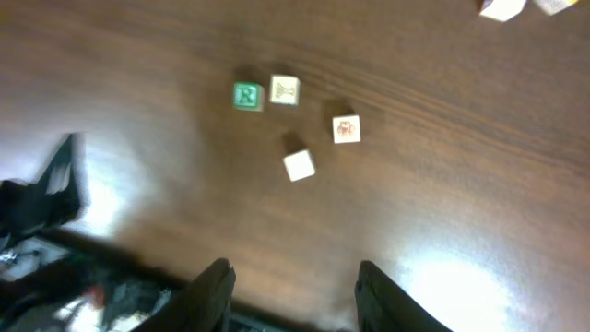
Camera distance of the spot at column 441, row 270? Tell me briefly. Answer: 385 millimeters, roughly.
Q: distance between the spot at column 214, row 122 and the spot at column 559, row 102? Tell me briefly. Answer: roughly 415 millimeters
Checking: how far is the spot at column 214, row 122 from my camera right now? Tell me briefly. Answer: Roughly 396 millimeters.
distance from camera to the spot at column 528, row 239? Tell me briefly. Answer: 366 millimeters.
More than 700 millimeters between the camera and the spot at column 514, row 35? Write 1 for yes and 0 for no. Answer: 0
